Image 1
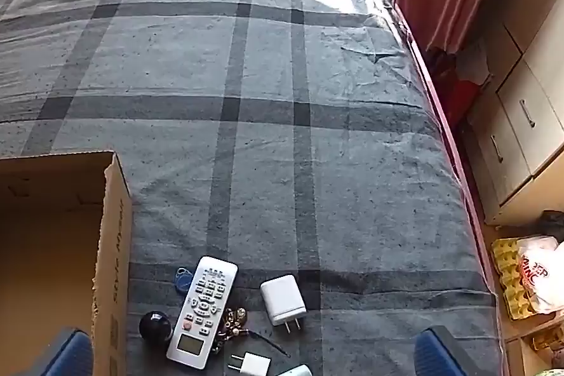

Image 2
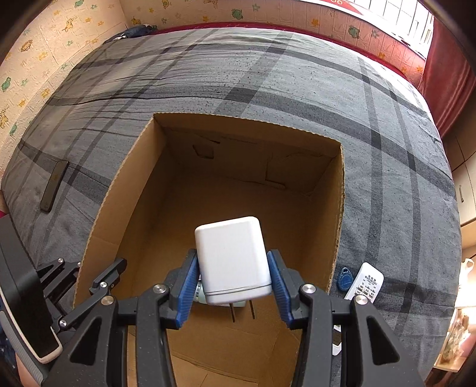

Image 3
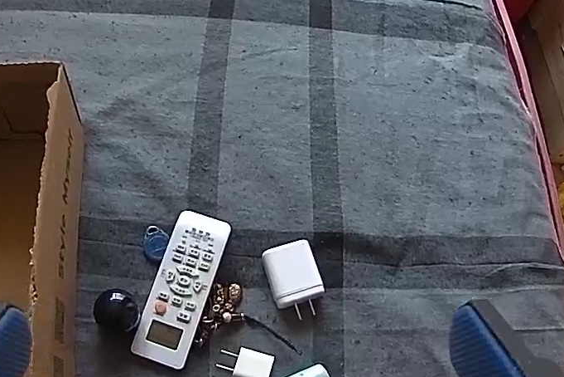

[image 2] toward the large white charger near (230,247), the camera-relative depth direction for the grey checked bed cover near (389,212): closer
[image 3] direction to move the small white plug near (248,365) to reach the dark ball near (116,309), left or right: left
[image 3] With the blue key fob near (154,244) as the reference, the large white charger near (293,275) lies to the right in the picture.
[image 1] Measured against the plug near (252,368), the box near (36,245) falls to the left in the image.
